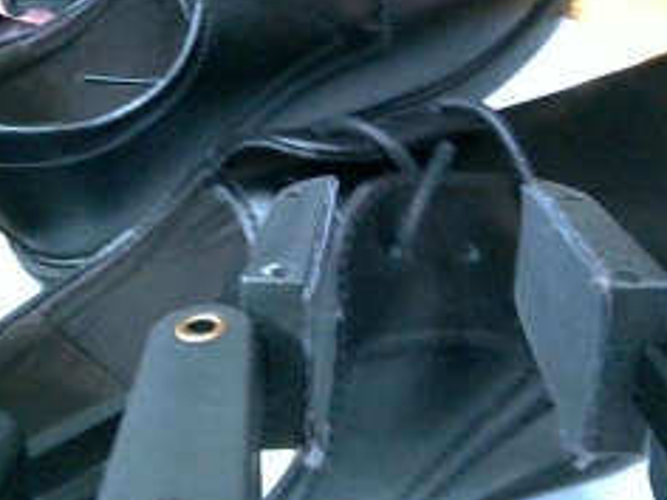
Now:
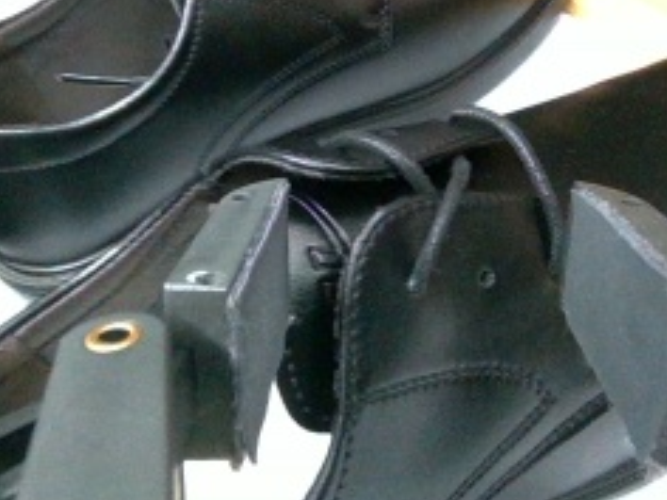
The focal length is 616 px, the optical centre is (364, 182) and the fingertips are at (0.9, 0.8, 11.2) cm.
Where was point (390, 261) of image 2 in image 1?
[375, 231]
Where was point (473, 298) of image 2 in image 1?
[454, 268]
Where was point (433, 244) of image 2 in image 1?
[416, 217]
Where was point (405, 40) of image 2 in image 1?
[407, 42]
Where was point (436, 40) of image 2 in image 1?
[438, 42]
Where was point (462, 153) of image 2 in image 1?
[446, 138]
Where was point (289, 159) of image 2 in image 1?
[285, 142]
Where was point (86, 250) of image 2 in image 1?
[102, 239]
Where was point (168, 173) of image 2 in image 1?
[181, 168]
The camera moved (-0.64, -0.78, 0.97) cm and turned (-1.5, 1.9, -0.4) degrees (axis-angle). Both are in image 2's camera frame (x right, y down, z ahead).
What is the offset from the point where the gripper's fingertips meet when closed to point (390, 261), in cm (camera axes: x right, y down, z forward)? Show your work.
In image 1: (375, 231)
Lens distortion: small
Without the rotation = (375, 231) rotated by (1.5, -1.9, 0.4) degrees = (354, 215)
Shift in y = 215 − 261 = -46 px
Pixels from centre = 215 − 182 = 33 px
Depth = (focal length × move down − pixels from centre × move ahead) / shift = (616 × (-0.78) − 33 × 0.97) / (-46) = (-480.48 − 32.01) / (-46) = -512.49 / (-46) = 11.1 cm
Right of the camera = (x − centre x) × depth / focal length = (390 − 364) × 11.1 / 616 = 0.5 cm
Down from the camera = (y − centre y) × depth / focal length = (261 − 182) × 11.1 / 616 = 1.4 cm
From the fingertips = (right, down, depth) − fingertips = (0.5, 1.4, 11.1) − (0.9, 0.8, 11.2) = (-0.4, 0.6, -0.1) cm
Would the fingertips close on that exact spot? yes
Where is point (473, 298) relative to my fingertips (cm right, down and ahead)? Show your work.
In image 1: (454, 268)
Lens distortion: small
Without the rotation = (454, 268) rotated by (1.5, -1.9, 0.4) degrees = (432, 252)
Shift in y = 252 − 298 = -46 px
Pixels from centre = 252 − 182 = 70 px
Depth = (focal length × move down − pixels from centre × move ahead) / shift = (616 × (-0.78) − 70 × 0.97) / (-46) = (-480.48 − 67.9) / (-46) = -548.38 / (-46) = 11.9 cm
Right of the camera = (x − centre x) × depth / focal length = (473 − 364) × 11.9 / 616 = 2.1 cm
Down from the camera = (y − centre y) × depth / focal length = (298 − 182) × 11.9 / 616 = 2.2 cm
From the fingertips = (right, down, depth) − fingertips = (2.1, 2.2, 11.9) − (0.9, 0.8, 11.2) = (1.2, 1.4, 0.7) cm
Would the fingertips close on that exact spot? maybe
